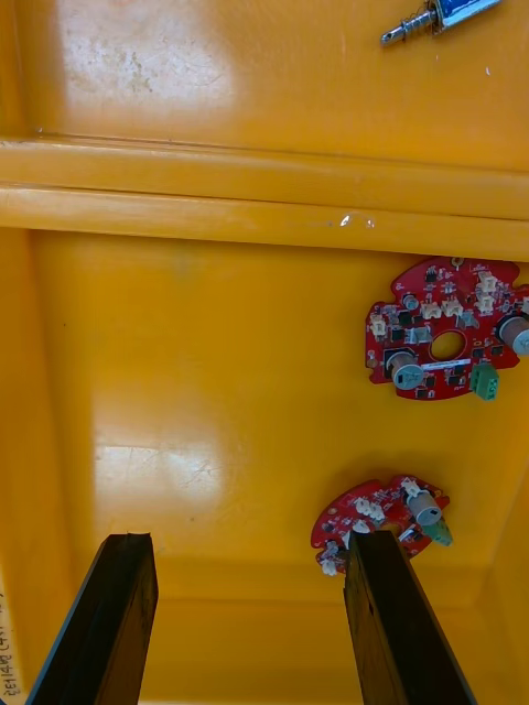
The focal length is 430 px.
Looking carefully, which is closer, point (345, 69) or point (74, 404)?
point (345, 69)

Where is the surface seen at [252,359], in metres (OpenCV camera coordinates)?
(-0.001, 0.010, 0.247)

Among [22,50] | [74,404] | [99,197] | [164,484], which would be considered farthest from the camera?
[164,484]

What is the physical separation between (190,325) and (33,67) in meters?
0.141

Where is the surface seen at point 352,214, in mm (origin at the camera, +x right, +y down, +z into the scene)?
(36, -46, 157)

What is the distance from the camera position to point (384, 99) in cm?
20.1

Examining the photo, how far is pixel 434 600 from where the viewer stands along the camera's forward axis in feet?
1.050

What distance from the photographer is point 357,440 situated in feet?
0.877

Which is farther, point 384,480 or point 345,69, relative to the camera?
point 384,480

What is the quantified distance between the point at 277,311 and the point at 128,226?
0.101 meters

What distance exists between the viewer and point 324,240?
0.161 meters

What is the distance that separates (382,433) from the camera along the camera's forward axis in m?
0.266

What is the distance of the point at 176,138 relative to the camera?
0.677ft

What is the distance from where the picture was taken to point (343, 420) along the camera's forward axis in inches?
10.31

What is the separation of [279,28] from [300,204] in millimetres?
97

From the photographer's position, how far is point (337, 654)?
290 millimetres

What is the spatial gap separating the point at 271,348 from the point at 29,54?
182 mm

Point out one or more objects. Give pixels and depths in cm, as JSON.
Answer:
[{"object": "yellow bin", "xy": [222, 386], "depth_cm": 25.3}, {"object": "spare boards", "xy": [442, 331], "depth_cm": 23.3}]
